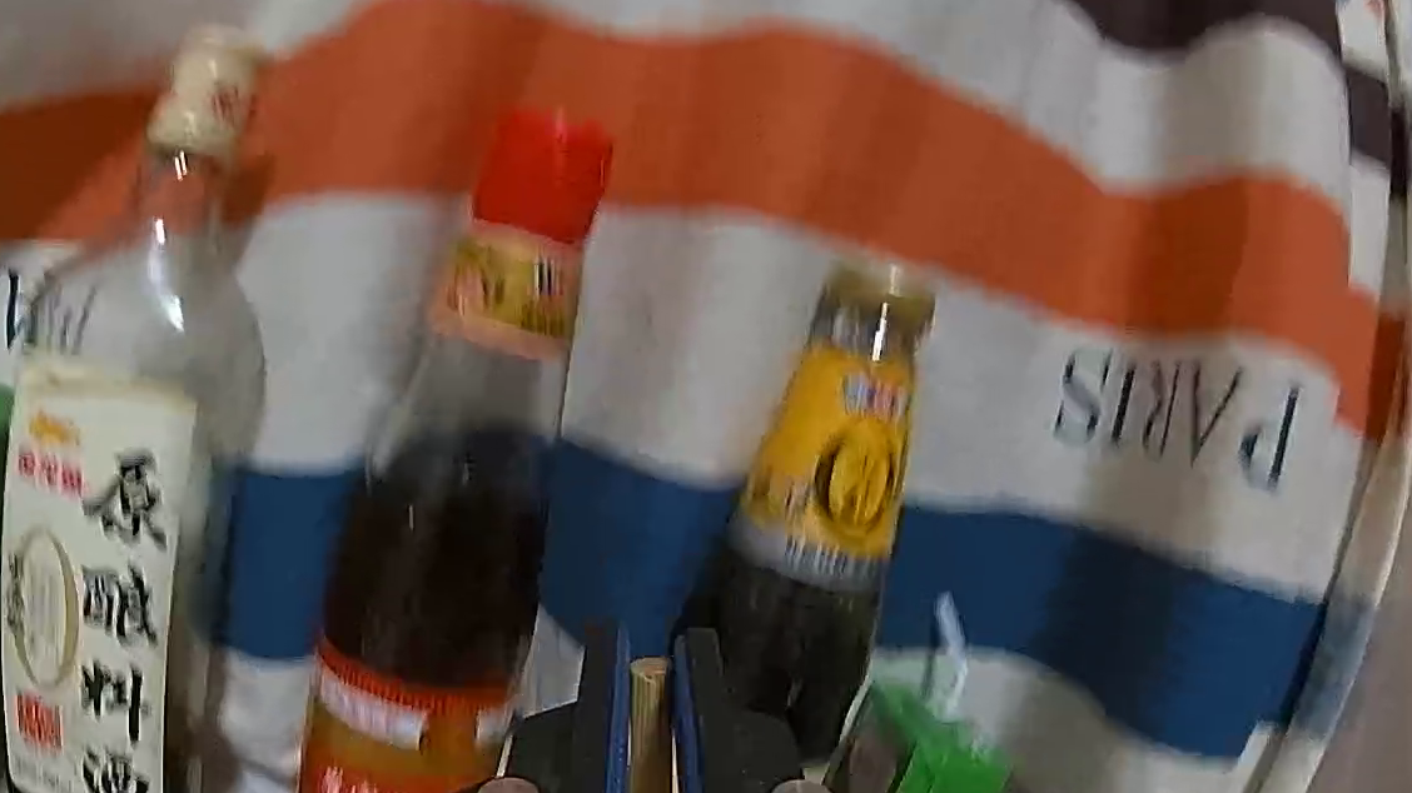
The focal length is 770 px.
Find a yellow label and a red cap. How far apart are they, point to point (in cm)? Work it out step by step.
Yellow label: pixel (828, 492), depth ~ 20.6 cm
Red cap: pixel (543, 176), depth ~ 19.3 cm
Offset in the image plane ~ 11.3 cm
Depth offset = 20.6 - 19.3 = 1.3 cm
Straight-line distance = sqrt(offset in the image plane**2 + depth offset**2) = sqrt(11.3**2 + 1.3**2) = 11.4 cm
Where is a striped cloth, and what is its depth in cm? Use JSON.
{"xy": [646, 116], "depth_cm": 23.3}
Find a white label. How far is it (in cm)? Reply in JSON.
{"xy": [127, 542], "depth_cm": 16.6}
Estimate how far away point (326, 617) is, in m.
0.20
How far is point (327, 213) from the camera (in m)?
0.20
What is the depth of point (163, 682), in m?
0.18
